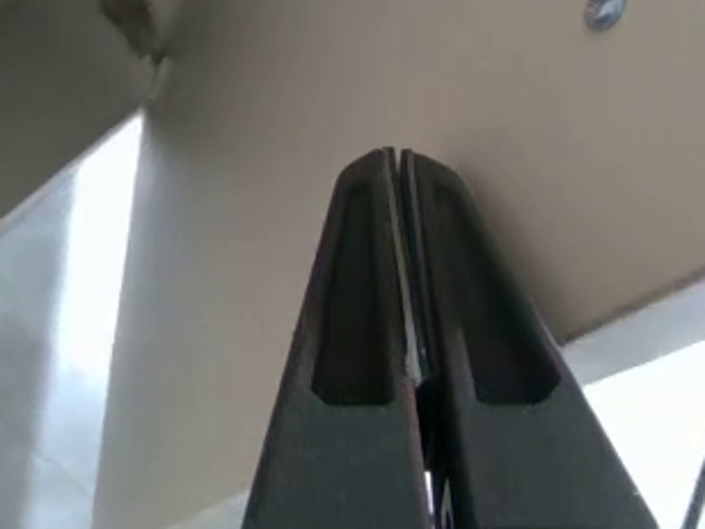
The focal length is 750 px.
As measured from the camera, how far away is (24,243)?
2.309 ft

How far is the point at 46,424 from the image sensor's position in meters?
0.655

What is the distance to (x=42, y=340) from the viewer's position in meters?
0.681

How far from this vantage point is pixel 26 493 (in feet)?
2.065

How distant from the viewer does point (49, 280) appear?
0.703 m
